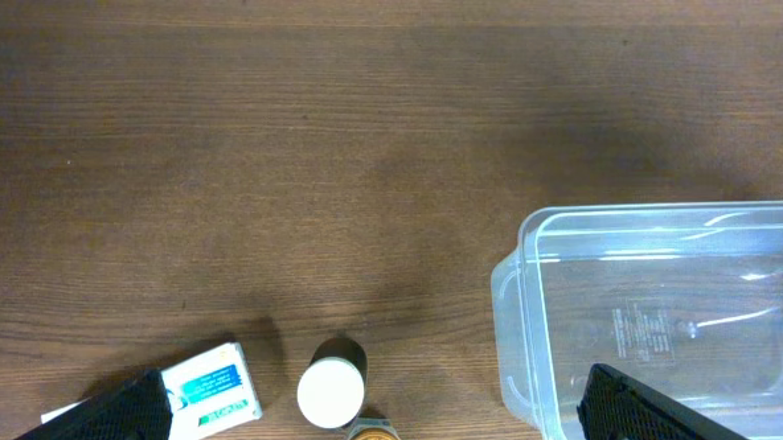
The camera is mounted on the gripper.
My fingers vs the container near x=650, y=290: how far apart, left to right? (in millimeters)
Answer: right 207
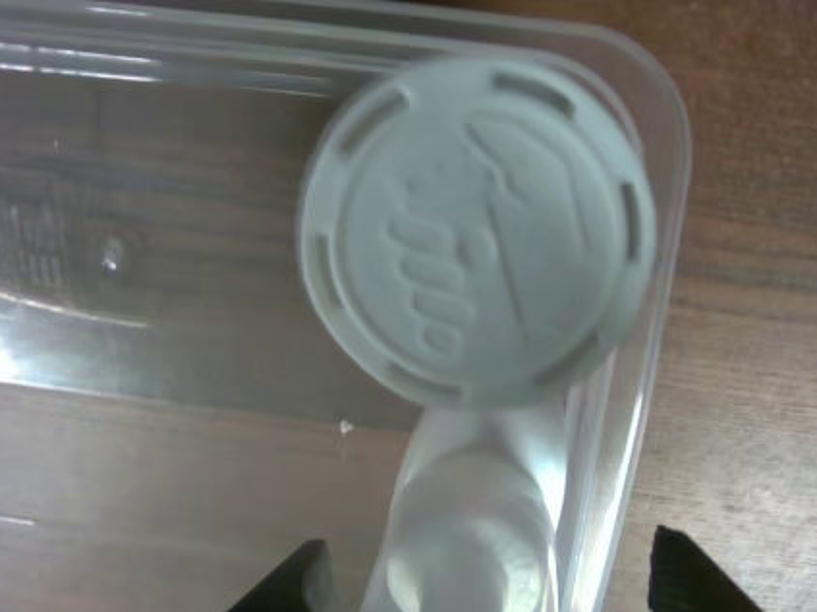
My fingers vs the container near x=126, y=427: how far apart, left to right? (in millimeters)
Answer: left 130
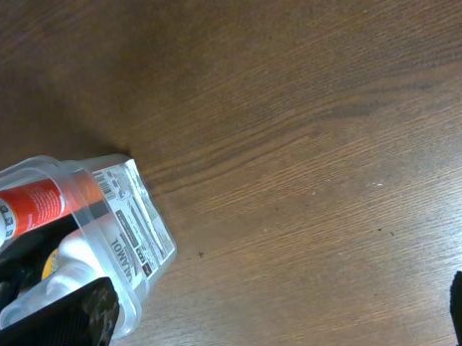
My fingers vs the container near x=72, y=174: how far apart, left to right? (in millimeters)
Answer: left 136
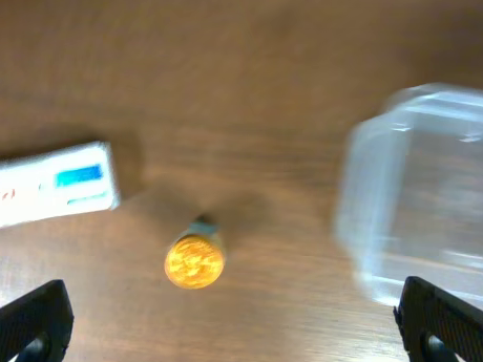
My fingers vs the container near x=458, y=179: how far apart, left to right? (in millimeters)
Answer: right 195
